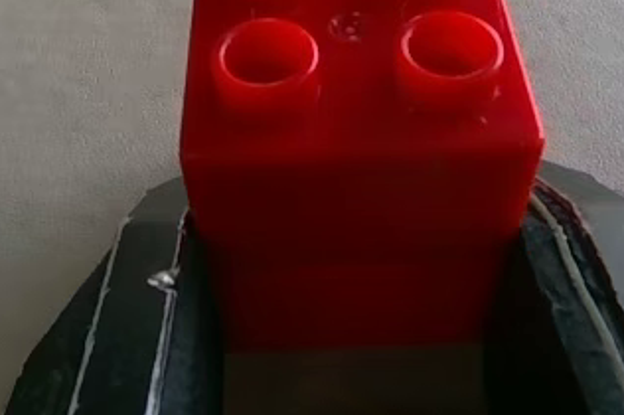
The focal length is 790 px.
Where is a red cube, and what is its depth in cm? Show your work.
Location: (358, 123)
Opposite edges: (181, 138), (540, 121)
Size in pixels = √((540 − 181)² + (138 − 121)²) = 359 px
Real size ≈ 3.1 cm
Distance = focal length × real size / size in pixels = 790 × 3.1 / 359 = 6.8 cm
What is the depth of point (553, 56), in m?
0.119
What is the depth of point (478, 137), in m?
0.066
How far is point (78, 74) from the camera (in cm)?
12.3
